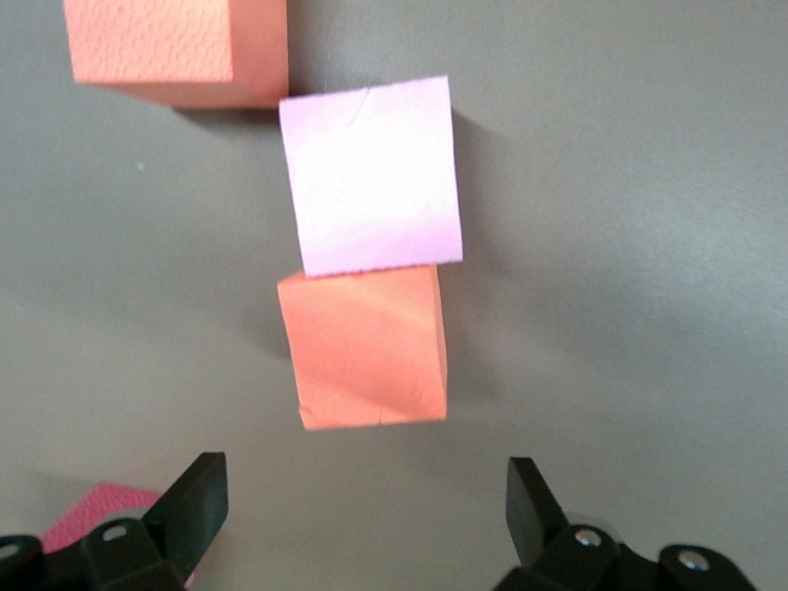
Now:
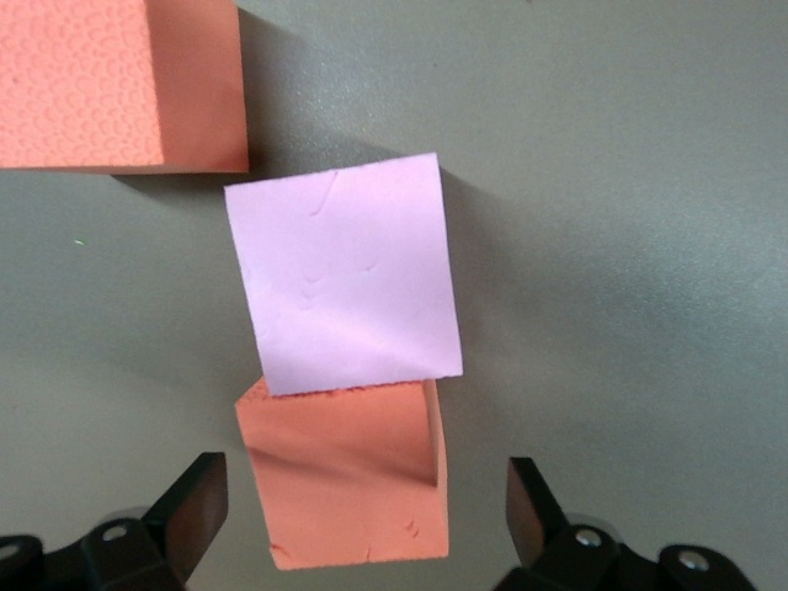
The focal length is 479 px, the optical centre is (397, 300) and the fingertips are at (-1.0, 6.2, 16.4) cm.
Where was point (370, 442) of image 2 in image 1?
[386, 316]
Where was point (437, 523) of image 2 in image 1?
[437, 390]
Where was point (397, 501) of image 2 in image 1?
[405, 369]
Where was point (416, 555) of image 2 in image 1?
[420, 417]
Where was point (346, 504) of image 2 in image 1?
[364, 370]
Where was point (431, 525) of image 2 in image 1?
[432, 391]
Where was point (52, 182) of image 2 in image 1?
[119, 114]
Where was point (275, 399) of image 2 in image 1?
[310, 280]
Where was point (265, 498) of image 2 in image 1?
[297, 364]
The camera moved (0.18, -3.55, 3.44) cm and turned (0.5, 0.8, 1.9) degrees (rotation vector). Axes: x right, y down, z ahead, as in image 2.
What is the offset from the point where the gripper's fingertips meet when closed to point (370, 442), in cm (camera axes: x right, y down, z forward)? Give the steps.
In image 1: (386, 316)
Lens distortion: small
With the camera's turn undone = (386, 316) rotated by (-0.5, -0.8, -1.9) degrees = (380, 321)
Parallax in y = 321 - 442 = -121 px
Pixels from centre = 321 - 300 = 21 px
Depth = (focal length × move down - pixels from centre × move ahead) / parallax = (479 × (-3.55) - 21 × 3.44) / (-121) = (-1700.45 - 72.24) / (-121) = -1772.69 / (-121) = 14.7 cm
Right of the camera = (x - centre x) × depth / focal length = (370 - 397) × 14.7 / 479 = -0.8 cm
Down from the camera = (y - centre y) × depth / focal length = (442 - 300) × 14.7 / 479 = 4.4 cm
Offset = (right, down, depth) - fingertips = (-0.8, 4.4, 14.7) - (-1.0, 6.2, 16.4) = (0.2, -1.8, -1.7) cm
Would closing now pinch that exact spot? no
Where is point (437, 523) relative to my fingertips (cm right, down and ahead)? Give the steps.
In image 1: (437, 390)
Lens distortion: small
With the camera's turn undone = (437, 390) rotated by (-0.5, -0.8, -1.9) degrees = (433, 393)
Parallax in y = 393 - 523 = -130 px
Pixels from centre = 393 - 300 = 93 px
Depth = (focal length × move down - pixels from centre × move ahead) / parallax = (479 × (-3.55) - 93 × 3.44) / (-130) = (-1700.45 - 319.92) / (-130) = -2020.37 / (-130) = 15.5 cm
Right of the camera = (x - centre x) × depth / focal length = (437 - 397) × 15.5 / 479 = 1.3 cm
Down from the camera = (y - centre y) × depth / focal length = (523 - 300) × 15.5 / 479 = 7.2 cm
Offset = (right, down, depth) - fingertips = (1.3, 7.2, 15.5) - (-1.0, 6.2, 16.4) = (2.3, 1.0, -0.9) cm
Would closing now pinch that exact spot? maybe
